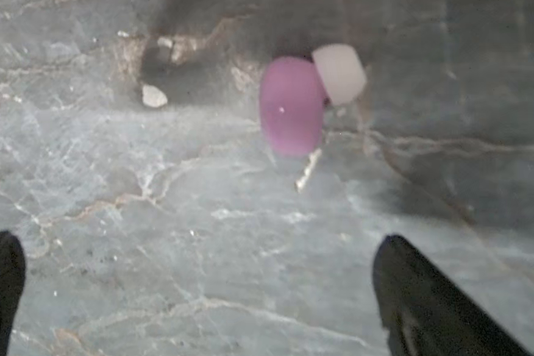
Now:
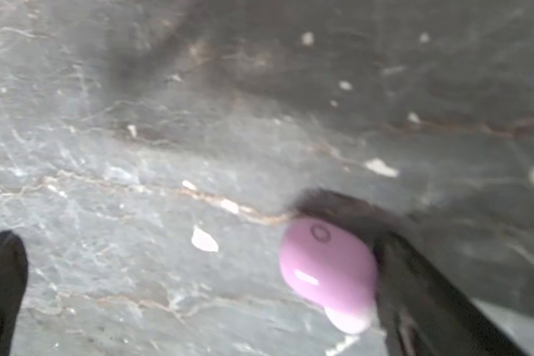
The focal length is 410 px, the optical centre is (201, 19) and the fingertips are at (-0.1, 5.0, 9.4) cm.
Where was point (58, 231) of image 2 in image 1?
[23, 147]
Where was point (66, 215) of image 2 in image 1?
[26, 124]
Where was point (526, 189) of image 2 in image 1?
out of view
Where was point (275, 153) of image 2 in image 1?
out of view
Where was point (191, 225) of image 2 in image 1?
[138, 81]
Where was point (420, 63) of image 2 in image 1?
out of view
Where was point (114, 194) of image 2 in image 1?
[62, 77]
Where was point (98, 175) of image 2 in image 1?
[42, 61]
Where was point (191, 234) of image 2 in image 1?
[140, 93]
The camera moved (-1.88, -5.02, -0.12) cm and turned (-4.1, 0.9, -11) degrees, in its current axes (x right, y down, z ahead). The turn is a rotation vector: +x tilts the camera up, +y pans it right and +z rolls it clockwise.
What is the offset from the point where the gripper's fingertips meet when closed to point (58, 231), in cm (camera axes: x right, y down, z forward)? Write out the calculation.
Same point in image 1: (23, 147)
Lens distortion: small
Without the rotation = (23, 147) rotated by (4.1, -0.9, 11) degrees = (0, 80)
Shift in y = 80 - 231 = -151 px
Pixels from centre = 80 - 19 = 61 px
Depth = (focal length · move down - pixels from centre · move ahead) / shift = (410 · (-5.02) - 61 · (-0.12)) / (-151) = (-2058.2 - (-7.32)) / (-151) = -2050.88 / (-151) = 13.6 cm
Right of the camera ≈ -4.7 cm
Down from the camera ≈ 6.6 cm
Offset = (right, down, depth) - fingertips = (-4.7, 6.6, 13.6) - (-0.1, 5.0, 9.4) = (-4.6, 1.6, 4.2) cm
Between the fingers? no
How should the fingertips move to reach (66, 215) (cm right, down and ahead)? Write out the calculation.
Same point in image 1: (26, 124)
Lens distortion: small
Without the rotation = (26, 124) rotated by (4.1, -0.9, 11) degrees = (7, 59)
Shift in y = 59 - 215 = -156 px
Pixels from centre = 59 - 19 = 40 px
Depth = (focal length · move down - pixels from centre · move ahead) / shift = (410 · (-5.02) - 40 · (-0.12)) / (-156) = (-2058.2 - (-4.8)) / (-156) = -2053.4 / (-156) = 13.2 cm
Right of the camera ≈ -4.4 cm
Down from the camera ≈ 5.9 cm
Offset = (right, down, depth) - fingertips = (-4.4, 5.9, 13.2) - (-0.1, 5.0, 9.4) = (-4.3, 0.9, 3.8) cm
Between the fingers? no
